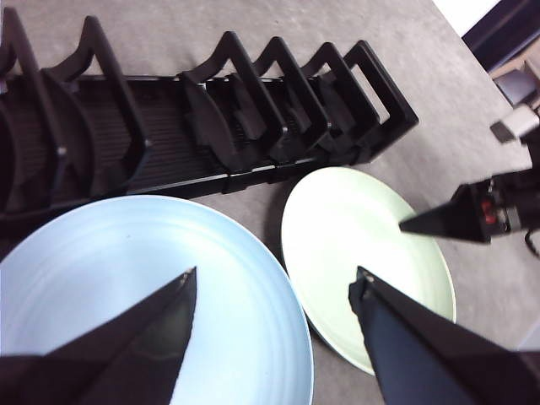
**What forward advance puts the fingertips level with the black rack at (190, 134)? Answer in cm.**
23.3 cm

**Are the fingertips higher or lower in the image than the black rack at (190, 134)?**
lower

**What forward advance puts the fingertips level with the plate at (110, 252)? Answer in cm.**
12.6 cm

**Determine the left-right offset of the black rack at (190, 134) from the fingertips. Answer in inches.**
3.0 in to the left

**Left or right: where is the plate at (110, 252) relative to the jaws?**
left

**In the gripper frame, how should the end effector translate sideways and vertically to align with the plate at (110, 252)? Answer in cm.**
11.3 cm to the left, then 5.1 cm down

